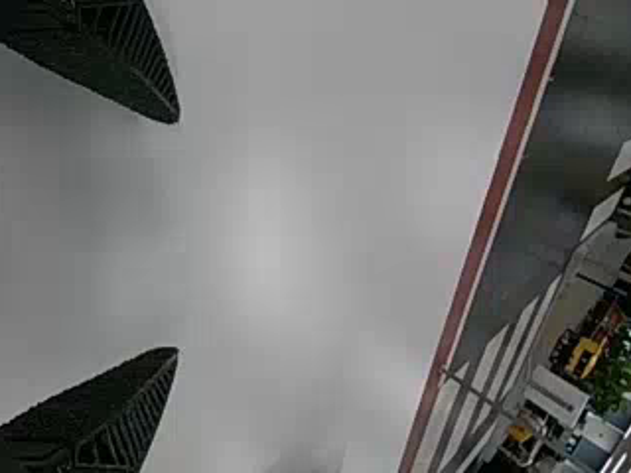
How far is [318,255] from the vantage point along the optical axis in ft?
1.01

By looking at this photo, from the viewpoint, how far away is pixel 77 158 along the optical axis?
6.84 inches

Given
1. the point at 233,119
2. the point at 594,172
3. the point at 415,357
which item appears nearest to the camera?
the point at 233,119

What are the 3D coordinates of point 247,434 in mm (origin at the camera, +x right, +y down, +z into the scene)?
(-53, 157, 343)

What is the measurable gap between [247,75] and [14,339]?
15.3 centimetres

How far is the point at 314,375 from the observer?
0.38 m

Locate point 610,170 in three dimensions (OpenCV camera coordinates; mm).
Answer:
(3815, -855, 5186)

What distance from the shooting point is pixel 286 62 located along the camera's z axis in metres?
0.22

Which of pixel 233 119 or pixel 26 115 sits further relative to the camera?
pixel 233 119

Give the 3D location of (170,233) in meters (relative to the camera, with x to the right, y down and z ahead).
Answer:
(-0.071, -0.001, 0.217)

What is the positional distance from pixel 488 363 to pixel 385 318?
4.72 meters

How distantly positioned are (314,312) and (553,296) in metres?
6.42

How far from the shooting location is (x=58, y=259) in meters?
0.18

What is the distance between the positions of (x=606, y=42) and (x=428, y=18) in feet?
12.40

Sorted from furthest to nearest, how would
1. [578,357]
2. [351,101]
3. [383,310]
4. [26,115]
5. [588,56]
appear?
[578,357], [588,56], [383,310], [351,101], [26,115]

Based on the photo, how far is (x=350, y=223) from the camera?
31.9cm

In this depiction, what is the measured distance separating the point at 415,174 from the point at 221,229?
18.4 cm

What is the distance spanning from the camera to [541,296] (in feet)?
17.13

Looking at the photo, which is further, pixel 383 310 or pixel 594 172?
pixel 594 172

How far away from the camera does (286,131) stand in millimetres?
240

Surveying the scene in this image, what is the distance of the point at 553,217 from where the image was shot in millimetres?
4074

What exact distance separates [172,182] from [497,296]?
4.03 m

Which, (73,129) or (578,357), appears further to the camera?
(578,357)
